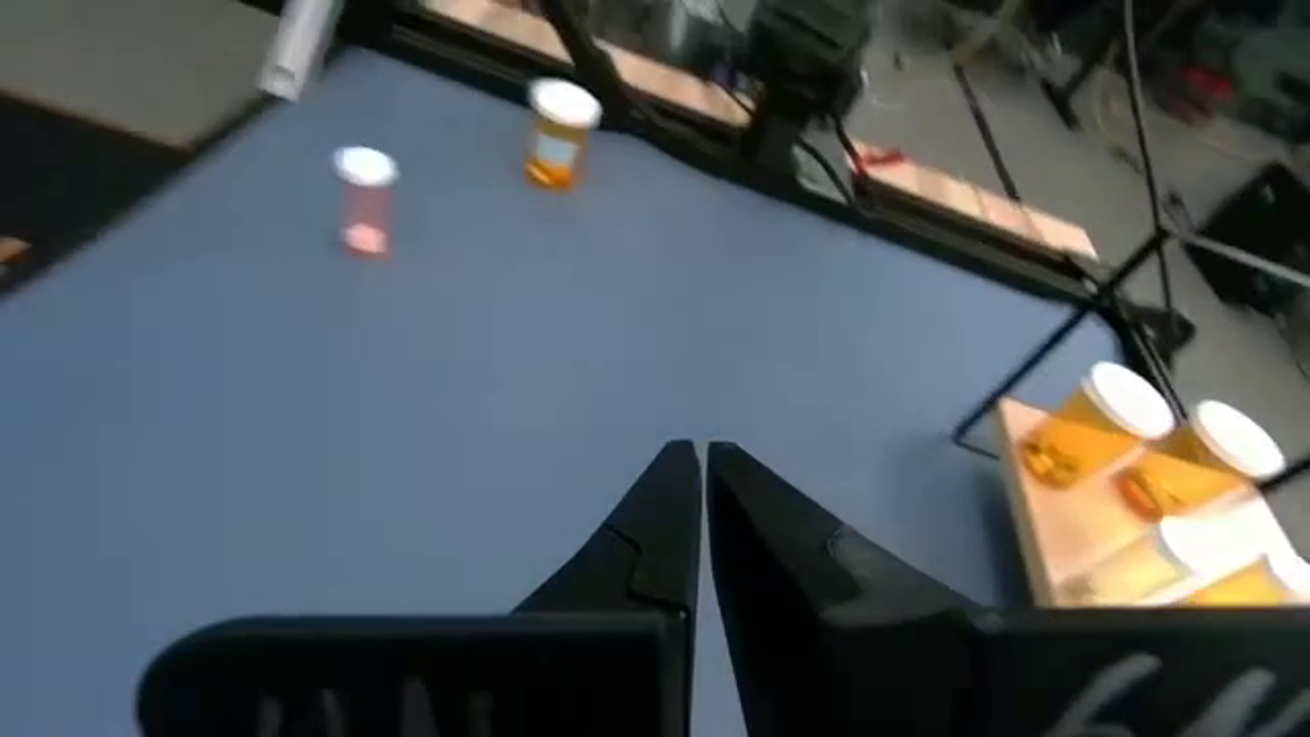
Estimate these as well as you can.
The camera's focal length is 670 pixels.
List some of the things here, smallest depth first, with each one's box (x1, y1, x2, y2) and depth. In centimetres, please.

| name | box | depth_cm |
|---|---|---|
| wooden tray | [995, 399, 1292, 608] | 35.2 |
| black metal frame | [952, 223, 1310, 495] | 35.4 |

